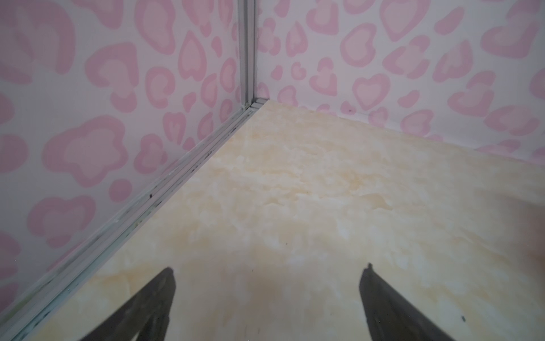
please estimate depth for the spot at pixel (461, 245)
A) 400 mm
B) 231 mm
B) 231 mm
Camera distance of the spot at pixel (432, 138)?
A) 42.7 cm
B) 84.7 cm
A) 42.7 cm
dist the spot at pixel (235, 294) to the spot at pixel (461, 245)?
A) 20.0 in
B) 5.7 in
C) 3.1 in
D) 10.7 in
D) 10.7 in
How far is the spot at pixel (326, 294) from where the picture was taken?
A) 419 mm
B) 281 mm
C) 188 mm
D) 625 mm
C) 188 mm
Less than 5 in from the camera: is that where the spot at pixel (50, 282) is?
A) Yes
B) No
B) No
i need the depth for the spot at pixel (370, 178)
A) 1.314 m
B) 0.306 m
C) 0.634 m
B) 0.306 m
